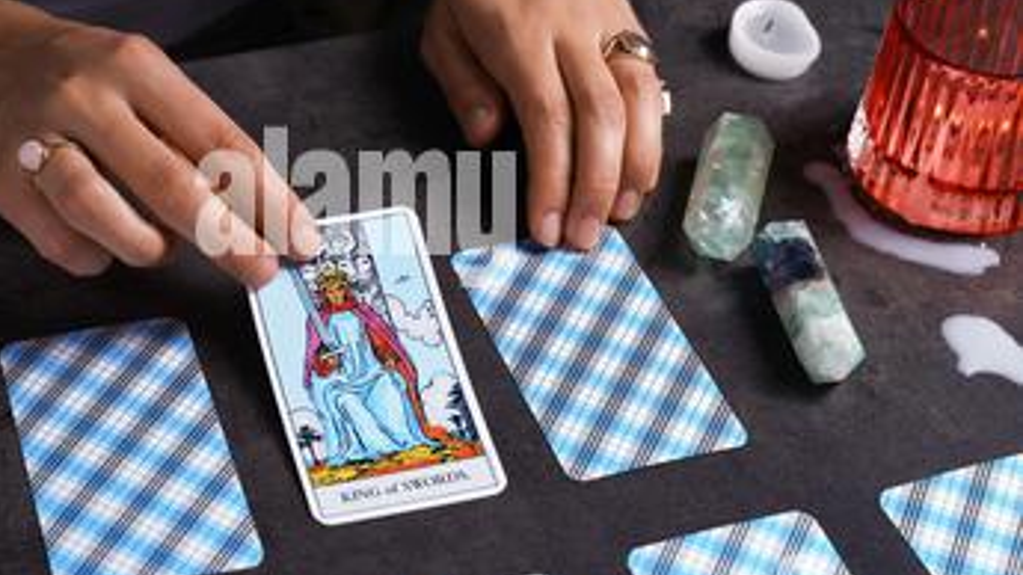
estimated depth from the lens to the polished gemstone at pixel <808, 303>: 95 centimeters.
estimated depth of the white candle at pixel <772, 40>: 106 centimeters.
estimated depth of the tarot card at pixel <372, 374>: 94 centimeters.
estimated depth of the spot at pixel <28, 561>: 89 centimeters.
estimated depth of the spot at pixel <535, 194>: 99 centimeters.
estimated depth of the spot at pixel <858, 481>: 91 centimeters.
